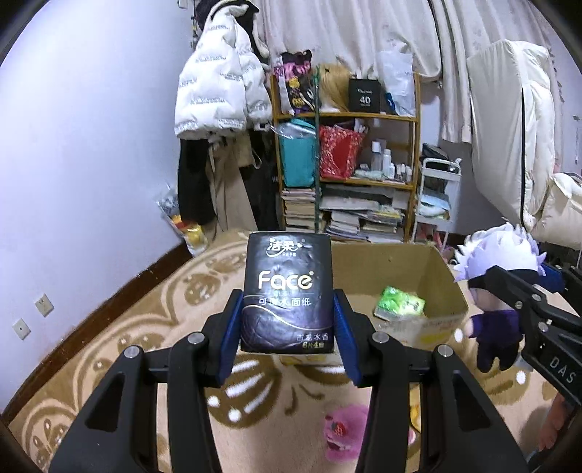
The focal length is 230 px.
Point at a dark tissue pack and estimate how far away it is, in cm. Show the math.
Location: (287, 291)
Edges: (243, 293), (333, 293)
Size in the image = 333 - 243 = 90 px
Actual size ≈ 4.4 cm
Depth = focal length × actual size / size in the image = 230 × 4.4 / 90 = 11.2 cm
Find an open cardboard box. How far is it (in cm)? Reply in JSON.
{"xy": [447, 287], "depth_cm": 25.9}
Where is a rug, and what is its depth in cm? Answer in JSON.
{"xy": [111, 330], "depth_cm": 33.0}
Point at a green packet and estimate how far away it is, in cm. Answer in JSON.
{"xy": [402, 303], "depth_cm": 31.1}
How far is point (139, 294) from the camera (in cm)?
103.2
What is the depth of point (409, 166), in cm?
97.6
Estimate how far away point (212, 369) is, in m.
0.064
